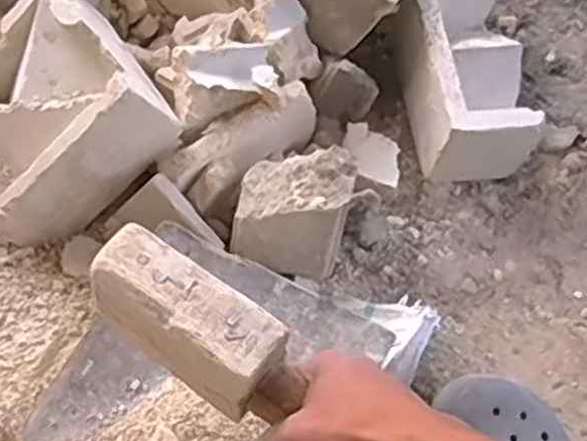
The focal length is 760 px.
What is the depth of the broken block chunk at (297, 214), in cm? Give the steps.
Edge pixels: (338, 146), (286, 276)
Physical size ≈ 14.0 cm
Apparent size = √((338 − 286)² + (276 − 146)²) = 140 px
Depth = focal length × physical size / apparent size = 760 × 14.0 / 140 = 76.0 cm
